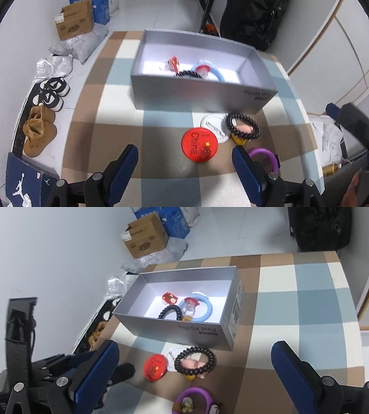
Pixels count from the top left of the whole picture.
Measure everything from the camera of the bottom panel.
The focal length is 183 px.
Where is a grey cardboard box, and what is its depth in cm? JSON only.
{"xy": [180, 329], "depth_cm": 22.1}
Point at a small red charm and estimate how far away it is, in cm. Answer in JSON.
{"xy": [169, 297], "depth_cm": 32.2}
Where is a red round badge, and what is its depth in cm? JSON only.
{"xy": [155, 366], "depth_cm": 23.4}
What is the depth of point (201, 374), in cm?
19.5
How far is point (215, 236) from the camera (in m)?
1.339
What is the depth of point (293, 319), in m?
0.219
